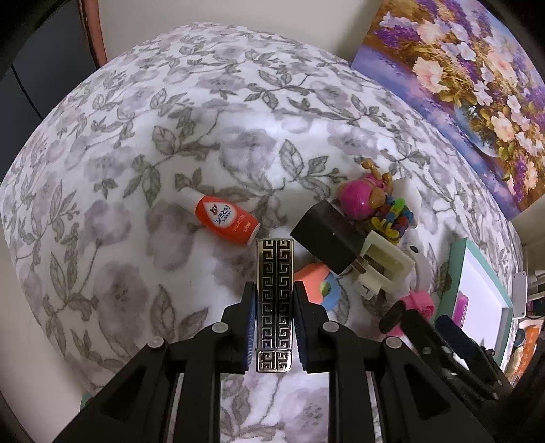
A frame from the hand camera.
1. From where this photo was taken, how far away is the spot at (250, 233)? Roughly is fine.
16 cm
2. From where this photo was taken, how far away is the spot at (301, 116)? Roughly is fine.
21 cm
3. From where this photo was taken, how far away is the spot at (223, 161)? Roughly is fine.
19 cm
4. From where this photo was taken, how far away is the spot at (354, 294)? Roughly is fine.
18 cm
5. From where this photo was taken, how far away is the spot at (122, 235)? Roughly is fine.
16 cm
6. From where this photo was taken, how far away is the spot at (244, 313)? Roughly is fine.
9 cm
7. Report the point-to-point distance between the spot at (244, 313) and the spot at (276, 205). Roughly is fine.
12 cm
8. how about the spot at (276, 205), is it farther than 30 cm from the camera
(Y/N)
N
